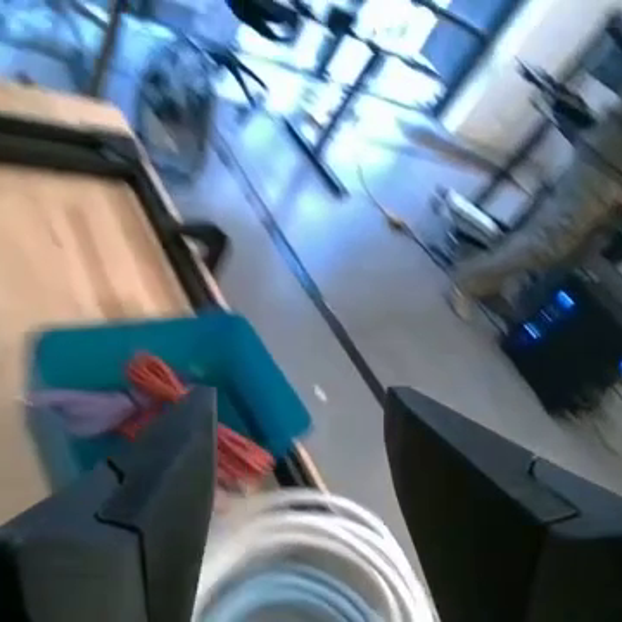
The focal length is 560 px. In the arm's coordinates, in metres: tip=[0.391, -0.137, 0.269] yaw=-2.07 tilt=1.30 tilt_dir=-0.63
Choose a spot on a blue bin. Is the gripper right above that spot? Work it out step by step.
Blue bin: pixel (208, 346)
Where the gripper would land: below the picture
Gap right in the picture ≈ 0.052 m
Gap up in the picture ≈ 0.288 m
Picture right, in the arm's axes = (cos(yaw), sin(yaw)) = (cos(-2.07), sin(-2.07)) = (-0.479, -0.878)
Picture up, in the arm's axes = (-sin(yaw), cos(yaw)) = (0.878, -0.479)
Move = gap right × picture right + gap up × picture up = 0.052 × (-0.479, -0.878) + 0.288 × (0.878, -0.479) = (0.228, -0.184) m
New position = tip + move = (0.391, -0.137) + (0.228, -0.184) = (0.619, -0.321) m
Length of the move = √(0.228² + (-0.184)²) = 0.293 m
Lined up (within 0.02 m)? 0.293 ≥ 0.02, so no
